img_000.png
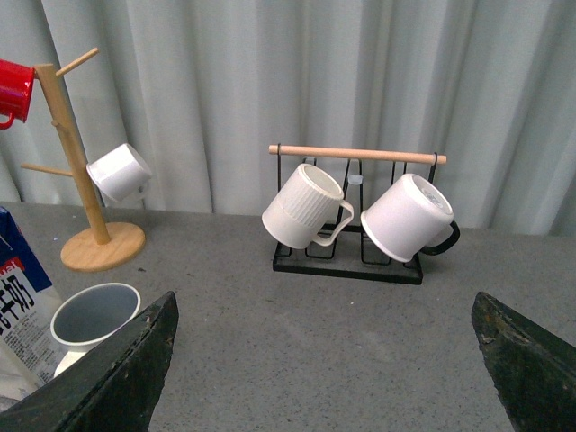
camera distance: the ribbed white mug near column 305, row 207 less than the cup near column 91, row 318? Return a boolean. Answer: False
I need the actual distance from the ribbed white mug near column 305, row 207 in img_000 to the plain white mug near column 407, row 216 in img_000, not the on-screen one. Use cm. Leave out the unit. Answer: 12.9
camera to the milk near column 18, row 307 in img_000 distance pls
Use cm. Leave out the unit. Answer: 32.3
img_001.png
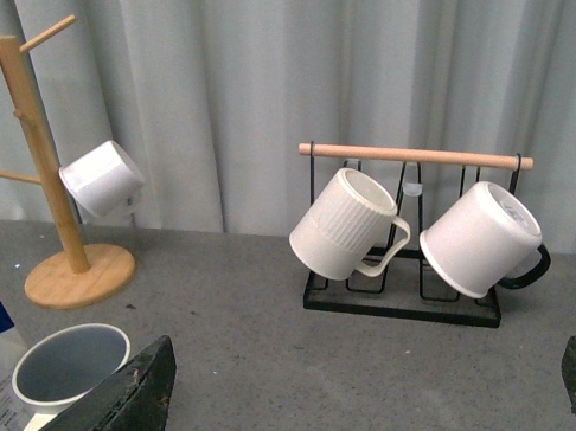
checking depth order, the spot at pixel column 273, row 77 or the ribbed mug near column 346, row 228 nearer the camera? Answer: ribbed mug near column 346, row 228
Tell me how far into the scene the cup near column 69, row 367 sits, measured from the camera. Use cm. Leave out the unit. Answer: 39.2
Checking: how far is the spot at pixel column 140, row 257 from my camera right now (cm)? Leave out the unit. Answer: 66.6
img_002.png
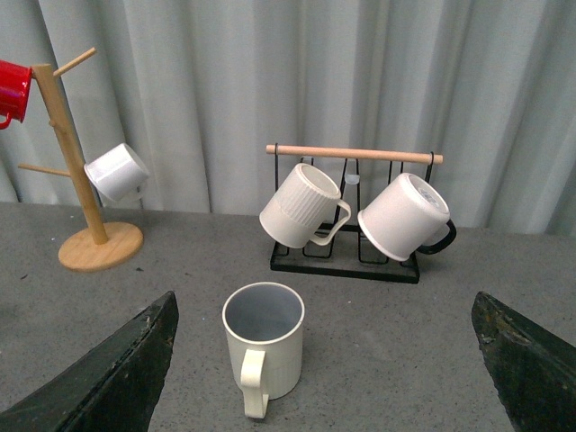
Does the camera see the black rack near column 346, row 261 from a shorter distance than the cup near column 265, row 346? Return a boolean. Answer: False
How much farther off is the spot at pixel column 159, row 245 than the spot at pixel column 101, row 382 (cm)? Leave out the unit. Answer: 54.9
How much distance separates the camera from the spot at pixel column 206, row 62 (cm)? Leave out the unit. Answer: 57.4
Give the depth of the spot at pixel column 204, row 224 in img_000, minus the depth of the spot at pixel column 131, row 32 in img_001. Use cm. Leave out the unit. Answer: 9.9
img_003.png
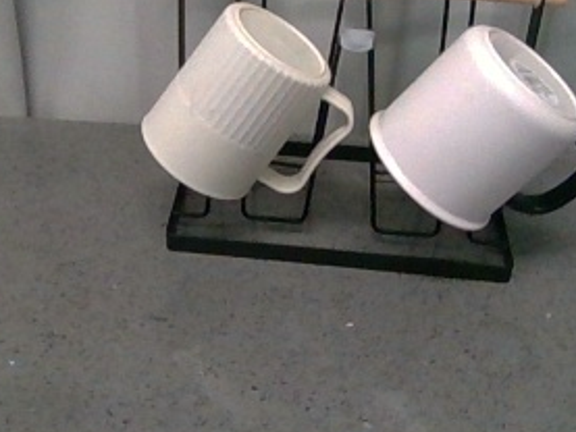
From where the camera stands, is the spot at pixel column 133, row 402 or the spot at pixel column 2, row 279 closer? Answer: spot at pixel column 133, row 402
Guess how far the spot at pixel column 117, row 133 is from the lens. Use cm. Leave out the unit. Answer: 67.4
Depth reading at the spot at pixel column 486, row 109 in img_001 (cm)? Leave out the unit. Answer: 58.3
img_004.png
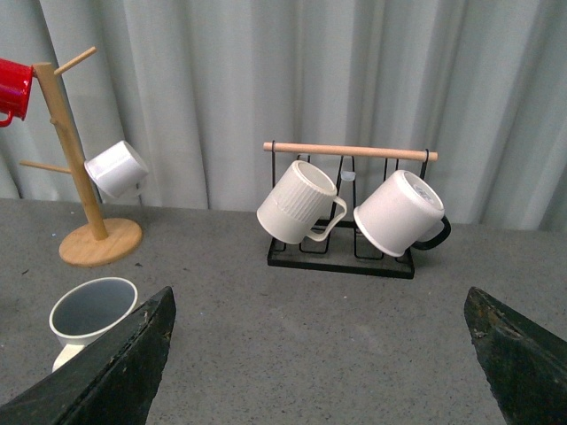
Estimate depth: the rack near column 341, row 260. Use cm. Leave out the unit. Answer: 56.7
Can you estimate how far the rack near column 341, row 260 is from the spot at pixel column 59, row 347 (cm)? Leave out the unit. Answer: 40.1
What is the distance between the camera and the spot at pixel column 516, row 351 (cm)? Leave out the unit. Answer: 7.9
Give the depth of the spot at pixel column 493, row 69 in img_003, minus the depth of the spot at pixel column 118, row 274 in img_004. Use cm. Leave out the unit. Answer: -8.5
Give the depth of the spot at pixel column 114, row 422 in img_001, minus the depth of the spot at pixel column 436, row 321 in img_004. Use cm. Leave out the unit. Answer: -38.5
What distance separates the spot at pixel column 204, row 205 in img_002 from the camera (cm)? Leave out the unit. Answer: 71.3
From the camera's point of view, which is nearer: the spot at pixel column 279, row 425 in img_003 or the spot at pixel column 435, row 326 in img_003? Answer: spot at pixel column 279, row 425 in img_003
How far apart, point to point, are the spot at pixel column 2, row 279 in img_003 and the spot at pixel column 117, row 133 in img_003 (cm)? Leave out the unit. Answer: 19.2
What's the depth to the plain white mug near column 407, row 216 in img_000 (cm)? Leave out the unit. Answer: 45.0
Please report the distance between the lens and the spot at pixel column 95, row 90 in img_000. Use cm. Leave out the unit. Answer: 58.6
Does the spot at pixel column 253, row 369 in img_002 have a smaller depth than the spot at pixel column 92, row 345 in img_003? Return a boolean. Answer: True
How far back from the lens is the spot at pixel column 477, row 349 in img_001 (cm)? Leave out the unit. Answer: 47.8
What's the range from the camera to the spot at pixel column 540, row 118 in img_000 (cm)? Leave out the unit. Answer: 58.9
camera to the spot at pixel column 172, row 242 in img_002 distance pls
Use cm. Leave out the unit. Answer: 62.3
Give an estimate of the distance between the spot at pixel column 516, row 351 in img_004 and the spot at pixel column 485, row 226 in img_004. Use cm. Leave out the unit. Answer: 67.2
